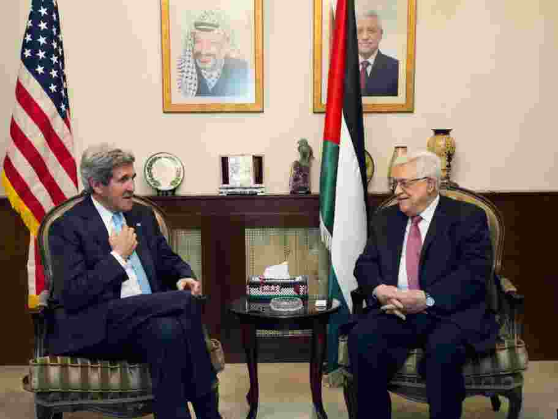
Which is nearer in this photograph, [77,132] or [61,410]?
[61,410]

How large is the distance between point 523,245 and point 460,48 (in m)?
1.44

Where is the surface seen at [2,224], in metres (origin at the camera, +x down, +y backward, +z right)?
(0.10, -4.37, -1.90)

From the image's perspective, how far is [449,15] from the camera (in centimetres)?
450

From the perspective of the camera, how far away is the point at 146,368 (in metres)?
2.90

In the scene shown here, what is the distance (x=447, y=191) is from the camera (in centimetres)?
366

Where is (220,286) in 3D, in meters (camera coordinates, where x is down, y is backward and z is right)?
(0.53, -4.42, -0.40)

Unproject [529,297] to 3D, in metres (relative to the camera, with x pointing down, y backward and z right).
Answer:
(0.61, -4.47, 1.74)

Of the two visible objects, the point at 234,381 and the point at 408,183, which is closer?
the point at 408,183

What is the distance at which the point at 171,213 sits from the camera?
4411 mm

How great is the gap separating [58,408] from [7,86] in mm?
2580

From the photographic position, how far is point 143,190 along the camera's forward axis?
458 cm

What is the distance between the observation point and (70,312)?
2976mm

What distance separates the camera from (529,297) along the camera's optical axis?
447 centimetres

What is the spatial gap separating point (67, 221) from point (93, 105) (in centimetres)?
166

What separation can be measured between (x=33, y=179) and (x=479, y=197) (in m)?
2.65

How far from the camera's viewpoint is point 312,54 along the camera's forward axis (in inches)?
177

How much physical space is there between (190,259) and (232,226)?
1.31 feet

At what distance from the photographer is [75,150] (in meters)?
4.53

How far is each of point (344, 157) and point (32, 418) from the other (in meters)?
2.38

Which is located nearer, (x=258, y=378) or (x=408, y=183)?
(x=408, y=183)
